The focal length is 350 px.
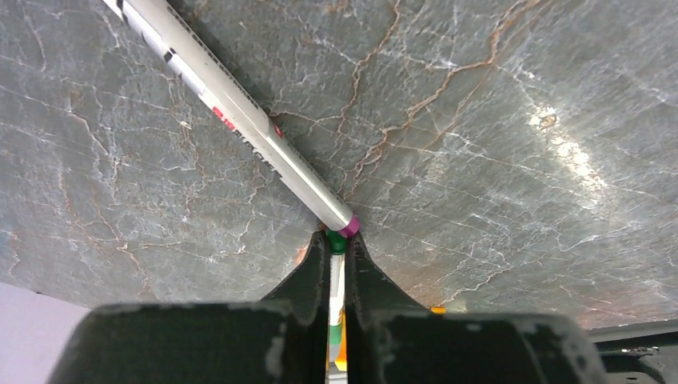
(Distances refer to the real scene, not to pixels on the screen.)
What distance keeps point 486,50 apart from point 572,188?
6.0cm

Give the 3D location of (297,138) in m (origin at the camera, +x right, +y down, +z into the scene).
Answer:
(-0.015, -0.017, 0.108)

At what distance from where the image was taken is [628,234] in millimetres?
124

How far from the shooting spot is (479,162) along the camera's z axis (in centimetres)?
10.6

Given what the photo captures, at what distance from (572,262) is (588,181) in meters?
0.054

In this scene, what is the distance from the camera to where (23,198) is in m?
0.162

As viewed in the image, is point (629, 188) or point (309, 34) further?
point (629, 188)

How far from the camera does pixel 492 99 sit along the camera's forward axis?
0.088 metres

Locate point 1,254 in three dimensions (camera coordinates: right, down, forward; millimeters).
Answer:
(-224, 40, 225)

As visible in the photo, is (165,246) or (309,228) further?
(165,246)

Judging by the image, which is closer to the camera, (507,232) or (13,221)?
(507,232)

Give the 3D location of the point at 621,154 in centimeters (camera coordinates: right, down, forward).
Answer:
(7.8, -1.1, 9.7)

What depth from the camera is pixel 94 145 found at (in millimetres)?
124

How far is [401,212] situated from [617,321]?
0.487 feet

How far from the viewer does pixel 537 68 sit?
0.264 feet

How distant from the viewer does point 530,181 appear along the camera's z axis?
0.109 metres

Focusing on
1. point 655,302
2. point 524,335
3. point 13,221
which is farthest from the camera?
point 13,221

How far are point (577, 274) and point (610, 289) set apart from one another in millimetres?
22

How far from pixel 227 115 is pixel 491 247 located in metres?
0.114

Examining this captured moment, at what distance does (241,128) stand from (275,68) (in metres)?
0.019

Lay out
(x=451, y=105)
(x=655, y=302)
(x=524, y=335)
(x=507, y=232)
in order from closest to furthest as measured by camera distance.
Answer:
(x=524, y=335) < (x=451, y=105) < (x=507, y=232) < (x=655, y=302)

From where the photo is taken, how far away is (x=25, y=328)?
0.305 m

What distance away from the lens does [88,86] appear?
0.336ft
